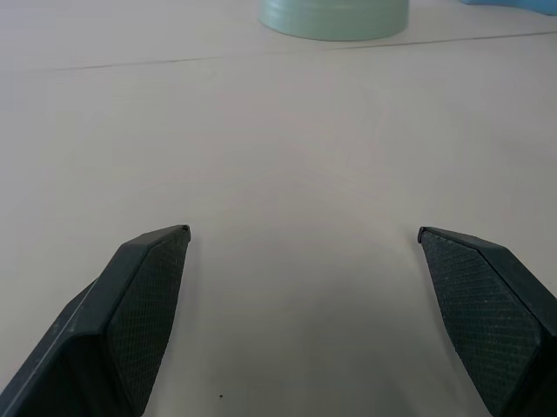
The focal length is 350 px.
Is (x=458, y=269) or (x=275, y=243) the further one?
(x=275, y=243)

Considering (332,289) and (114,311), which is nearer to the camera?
(114,311)

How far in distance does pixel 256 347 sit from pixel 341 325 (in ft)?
0.079

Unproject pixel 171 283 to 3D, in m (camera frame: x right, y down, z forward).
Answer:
(-0.026, 0.018, 0.083)

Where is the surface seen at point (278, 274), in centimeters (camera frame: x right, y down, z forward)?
(0.0, 2.0, 10.4)

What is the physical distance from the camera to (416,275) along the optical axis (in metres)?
0.104

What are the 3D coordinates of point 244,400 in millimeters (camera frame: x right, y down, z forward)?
(-8, 44, 78)

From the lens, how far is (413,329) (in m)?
0.093

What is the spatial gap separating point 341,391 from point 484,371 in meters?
0.031

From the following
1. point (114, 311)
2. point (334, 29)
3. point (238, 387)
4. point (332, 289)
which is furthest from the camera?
point (334, 29)

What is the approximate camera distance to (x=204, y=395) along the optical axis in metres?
0.078

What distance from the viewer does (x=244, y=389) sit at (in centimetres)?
8.0

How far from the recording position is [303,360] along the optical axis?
0.281ft

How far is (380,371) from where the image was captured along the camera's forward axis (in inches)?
3.36

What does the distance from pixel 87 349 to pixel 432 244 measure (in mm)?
83

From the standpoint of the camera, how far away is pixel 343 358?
0.088 metres

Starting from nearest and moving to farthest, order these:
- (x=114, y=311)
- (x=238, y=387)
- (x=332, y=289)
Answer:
(x=114, y=311)
(x=238, y=387)
(x=332, y=289)

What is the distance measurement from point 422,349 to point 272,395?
1.59 inches

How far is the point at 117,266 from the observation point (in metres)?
0.068

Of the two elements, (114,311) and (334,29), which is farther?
(334,29)

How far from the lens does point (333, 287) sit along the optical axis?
0.334ft

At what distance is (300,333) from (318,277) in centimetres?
1.9
